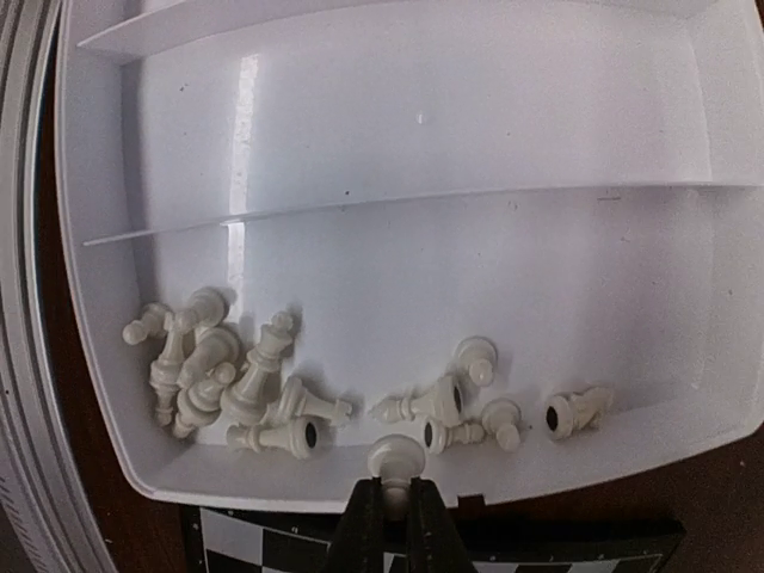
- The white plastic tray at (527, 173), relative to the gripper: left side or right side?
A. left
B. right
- B
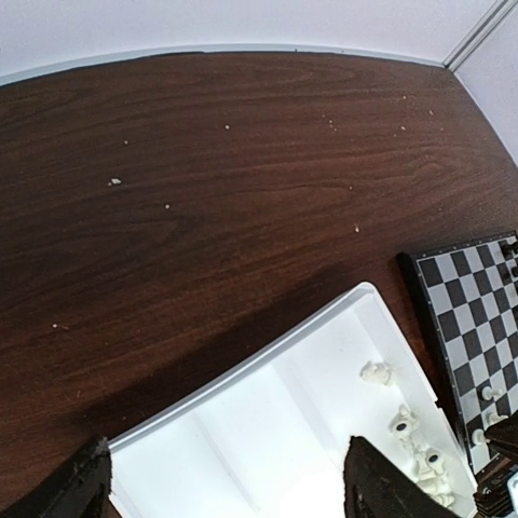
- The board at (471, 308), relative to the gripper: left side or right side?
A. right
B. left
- A
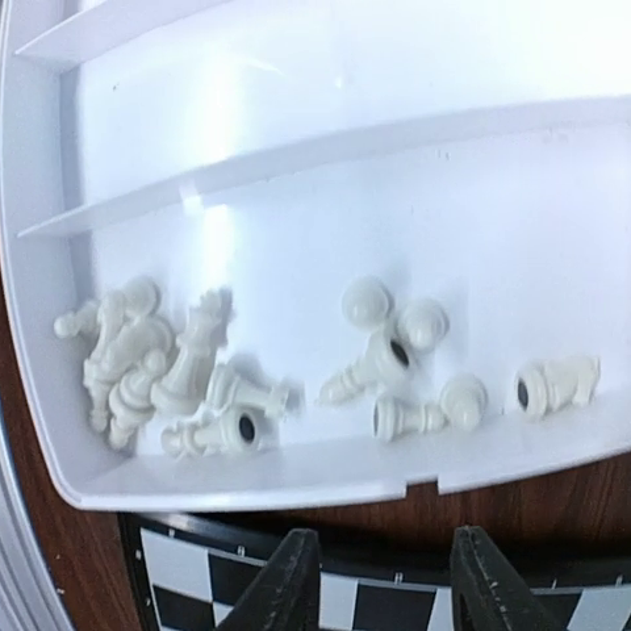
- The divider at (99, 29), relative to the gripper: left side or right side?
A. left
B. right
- A
